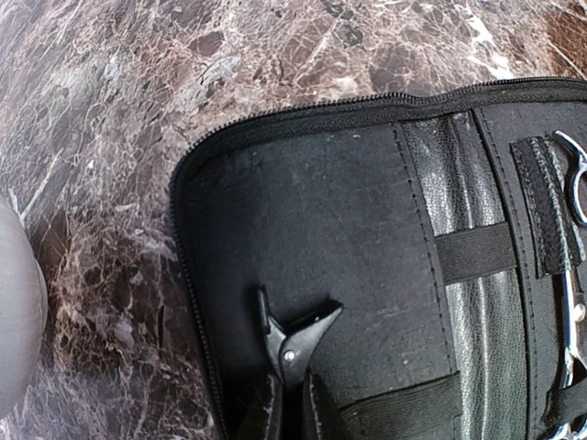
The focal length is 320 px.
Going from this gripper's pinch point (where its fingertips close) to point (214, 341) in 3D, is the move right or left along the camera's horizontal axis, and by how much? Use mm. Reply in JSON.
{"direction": "left", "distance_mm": 27}

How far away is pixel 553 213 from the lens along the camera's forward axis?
9.1cm

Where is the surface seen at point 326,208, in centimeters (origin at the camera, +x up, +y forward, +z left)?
(0.4, 10.5, -1.4)

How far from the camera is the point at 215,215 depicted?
0.11 meters

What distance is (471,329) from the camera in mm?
93

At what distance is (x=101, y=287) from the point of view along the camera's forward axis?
0.12 meters

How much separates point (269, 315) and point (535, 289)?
10.0 centimetres

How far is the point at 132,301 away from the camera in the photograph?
116 mm

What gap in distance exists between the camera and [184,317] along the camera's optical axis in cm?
11.3

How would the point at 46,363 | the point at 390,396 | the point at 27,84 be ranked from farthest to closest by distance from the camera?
the point at 27,84 > the point at 46,363 > the point at 390,396

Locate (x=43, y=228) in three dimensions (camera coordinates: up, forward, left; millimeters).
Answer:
(-4, 127, 122)

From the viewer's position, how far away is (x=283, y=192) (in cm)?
10.7

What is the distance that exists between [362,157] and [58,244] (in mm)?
142

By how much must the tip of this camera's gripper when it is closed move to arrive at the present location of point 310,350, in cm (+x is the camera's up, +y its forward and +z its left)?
(1.2, 0.3, -0.6)

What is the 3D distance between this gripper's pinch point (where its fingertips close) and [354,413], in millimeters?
25

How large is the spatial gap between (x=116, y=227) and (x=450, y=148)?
0.452 feet

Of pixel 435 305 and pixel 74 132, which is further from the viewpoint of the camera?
pixel 74 132

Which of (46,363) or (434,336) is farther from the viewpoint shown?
(46,363)

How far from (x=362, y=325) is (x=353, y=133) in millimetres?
66

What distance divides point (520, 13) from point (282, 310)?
198 mm

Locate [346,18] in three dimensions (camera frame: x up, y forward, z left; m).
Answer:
(0.094, 0.123, -0.028)

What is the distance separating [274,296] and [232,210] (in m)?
0.03

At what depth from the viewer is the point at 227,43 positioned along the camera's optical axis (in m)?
0.13

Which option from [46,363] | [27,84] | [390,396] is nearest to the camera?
[390,396]

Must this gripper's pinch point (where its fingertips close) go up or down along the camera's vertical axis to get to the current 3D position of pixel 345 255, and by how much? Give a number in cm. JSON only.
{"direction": "up", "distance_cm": 4.3}

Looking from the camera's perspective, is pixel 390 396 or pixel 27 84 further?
pixel 27 84

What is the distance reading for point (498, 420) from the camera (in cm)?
8.6
